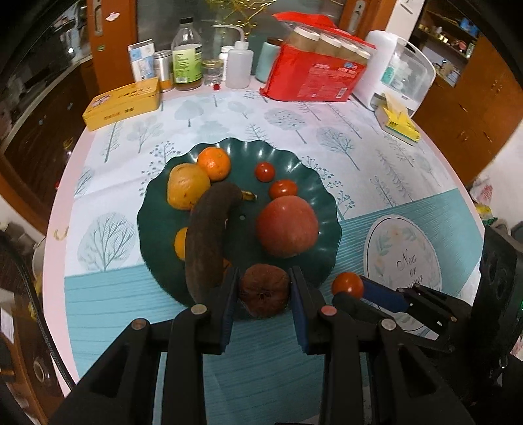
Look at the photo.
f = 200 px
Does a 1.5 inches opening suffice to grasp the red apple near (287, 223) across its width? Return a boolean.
false
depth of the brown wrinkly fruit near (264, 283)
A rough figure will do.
4 inches
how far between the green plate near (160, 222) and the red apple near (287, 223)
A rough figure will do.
6 inches
